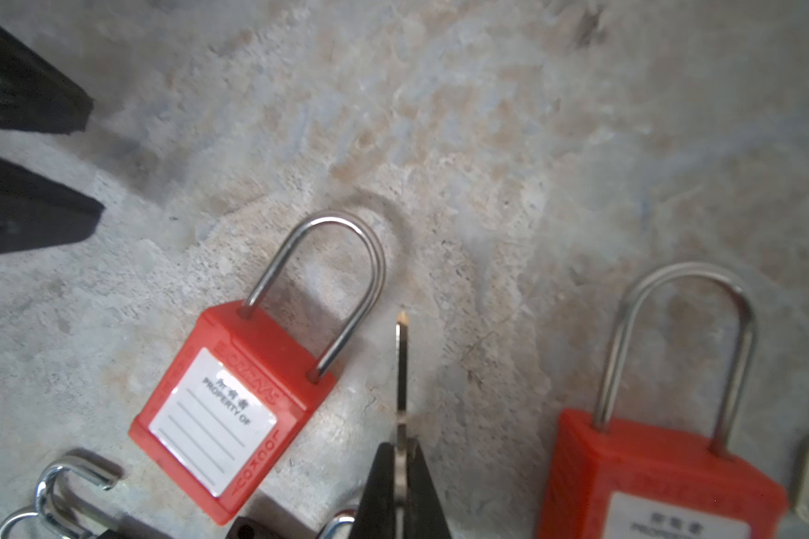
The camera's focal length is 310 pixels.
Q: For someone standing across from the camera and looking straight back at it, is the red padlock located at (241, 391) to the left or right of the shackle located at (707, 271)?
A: right
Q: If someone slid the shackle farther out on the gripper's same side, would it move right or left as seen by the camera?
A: right
